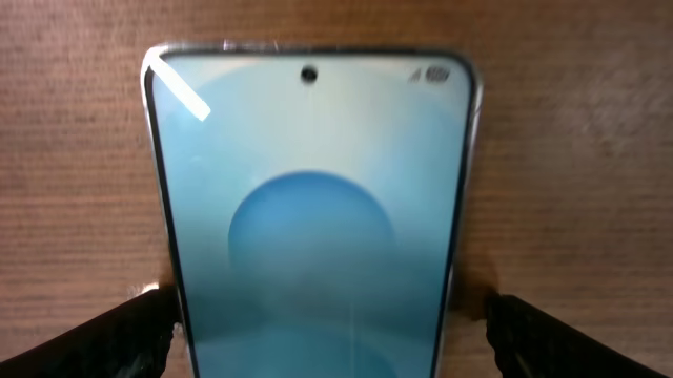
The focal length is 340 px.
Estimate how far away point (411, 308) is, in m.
0.091
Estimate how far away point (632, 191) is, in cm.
9.0
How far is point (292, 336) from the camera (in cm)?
9.3
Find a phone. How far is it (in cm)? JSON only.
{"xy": [311, 138], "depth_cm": 7.6}
